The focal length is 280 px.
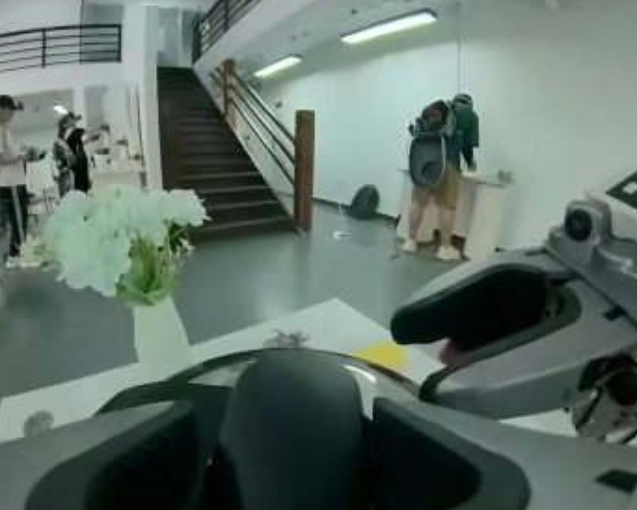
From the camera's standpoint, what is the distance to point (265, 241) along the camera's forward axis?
8.929ft

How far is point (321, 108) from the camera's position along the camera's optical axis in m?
4.22

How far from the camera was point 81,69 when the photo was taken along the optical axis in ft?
12.22

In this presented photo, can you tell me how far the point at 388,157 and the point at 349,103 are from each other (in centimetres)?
105.9

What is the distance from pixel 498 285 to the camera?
0.503 ft

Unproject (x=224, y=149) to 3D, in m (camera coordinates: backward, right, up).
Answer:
(-3.582, -1.258, 1.454)

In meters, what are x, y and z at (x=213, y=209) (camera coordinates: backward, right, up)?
(-2.774, -1.084, 0.482)

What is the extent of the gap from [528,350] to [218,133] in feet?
14.53

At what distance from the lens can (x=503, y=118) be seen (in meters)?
2.39

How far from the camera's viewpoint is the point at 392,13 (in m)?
2.68

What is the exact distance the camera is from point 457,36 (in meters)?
2.47

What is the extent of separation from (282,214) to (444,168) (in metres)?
1.74

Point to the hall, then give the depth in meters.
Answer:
[442, 162], 2.283 meters

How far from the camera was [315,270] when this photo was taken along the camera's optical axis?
2.19m

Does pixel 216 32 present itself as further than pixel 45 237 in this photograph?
Yes

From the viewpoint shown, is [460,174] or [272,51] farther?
[272,51]

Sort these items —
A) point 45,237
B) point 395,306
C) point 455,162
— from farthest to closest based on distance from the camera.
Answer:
point 455,162
point 395,306
point 45,237

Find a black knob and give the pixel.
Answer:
(291,434)

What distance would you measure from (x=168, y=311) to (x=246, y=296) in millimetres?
1511
